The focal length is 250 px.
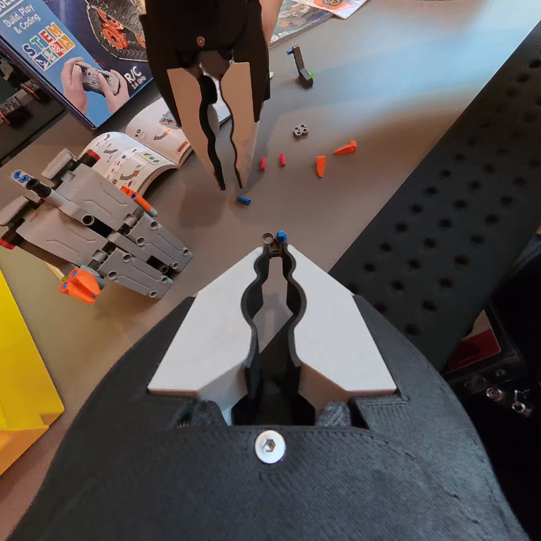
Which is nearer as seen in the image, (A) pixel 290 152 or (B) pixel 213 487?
(B) pixel 213 487

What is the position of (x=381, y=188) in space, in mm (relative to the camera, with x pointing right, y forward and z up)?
(106, 239, 78)

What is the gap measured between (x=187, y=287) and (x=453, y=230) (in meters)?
0.231

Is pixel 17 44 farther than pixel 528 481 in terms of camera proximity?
Yes

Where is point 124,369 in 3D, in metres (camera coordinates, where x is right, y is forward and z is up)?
(-0.040, 0.071, -0.027)

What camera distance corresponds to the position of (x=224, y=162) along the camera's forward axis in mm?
299

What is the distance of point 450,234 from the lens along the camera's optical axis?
188 millimetres

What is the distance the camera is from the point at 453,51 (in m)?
0.286

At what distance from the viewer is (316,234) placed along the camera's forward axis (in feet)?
0.776

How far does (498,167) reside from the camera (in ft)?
0.651

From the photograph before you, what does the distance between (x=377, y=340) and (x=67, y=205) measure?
18.2cm

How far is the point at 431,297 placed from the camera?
0.174 meters

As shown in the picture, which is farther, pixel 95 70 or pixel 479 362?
pixel 95 70

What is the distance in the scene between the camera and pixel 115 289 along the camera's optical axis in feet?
0.864

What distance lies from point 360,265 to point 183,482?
0.579 feet

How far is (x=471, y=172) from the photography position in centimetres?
20.2

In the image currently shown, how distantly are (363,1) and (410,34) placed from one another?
10.8 cm
